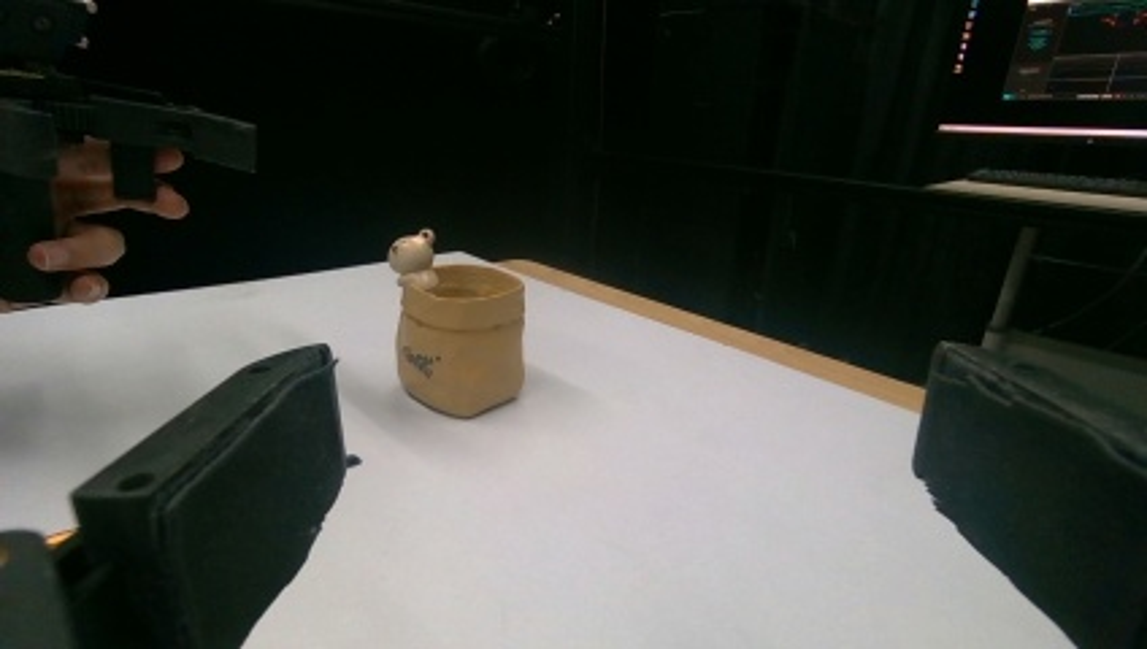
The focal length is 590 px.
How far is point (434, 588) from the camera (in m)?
0.23
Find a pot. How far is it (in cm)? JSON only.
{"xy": [461, 336], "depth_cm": 34.0}
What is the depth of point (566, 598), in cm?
23.1
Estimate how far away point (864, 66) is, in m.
1.47
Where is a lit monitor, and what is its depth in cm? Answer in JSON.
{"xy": [1075, 47], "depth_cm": 123.9}
